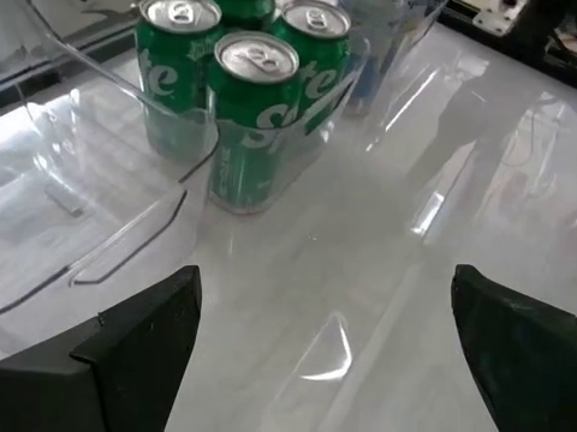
Query: Estimate how far from the lens the point at (122, 35) is. In m, please. Leave out the unit.
Result: 0.454
Query: how much deeper in the frame is the point at (322, 37) than the point at (563, 391)
In m, please. Leave out the unit.
Result: 0.222
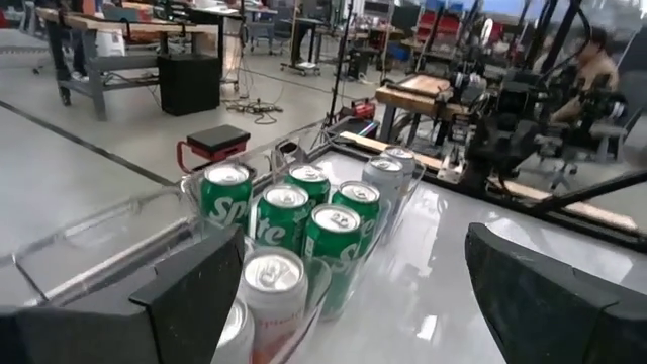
Query: Estimate how far from the lens the point at (195, 219) is. In m, please. Leave out the unit.
Result: 0.437
Query: how much deeper in the frame is the point at (77, 46) than the point at (570, 243)
In m, please. Leave out the unit.
Result: 2.694
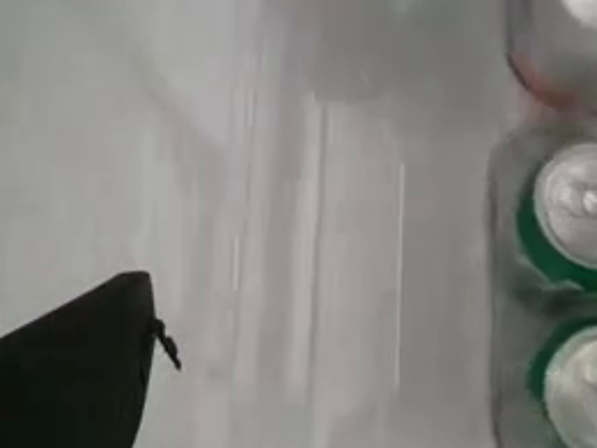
Query: Estimate how far from the lens the point at (278, 361) is. In m, please. Leave out the unit.
Result: 0.439
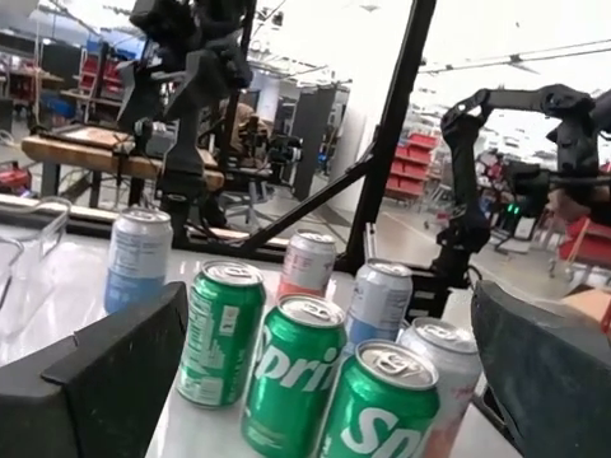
Query: Estimate how far from the lens the point at (424, 330) is. In m, please. Leave out the unit.
Result: 0.340
